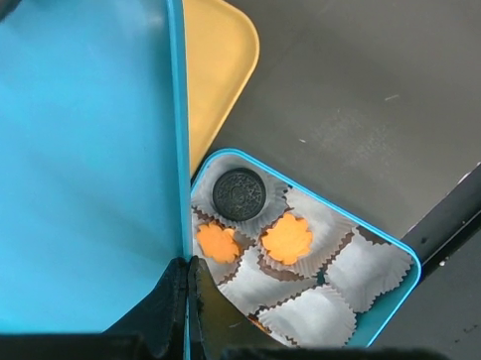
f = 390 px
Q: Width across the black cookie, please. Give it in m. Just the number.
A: 0.045
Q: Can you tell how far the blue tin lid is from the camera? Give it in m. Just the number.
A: 0.133
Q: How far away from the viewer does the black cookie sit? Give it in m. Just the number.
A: 0.333
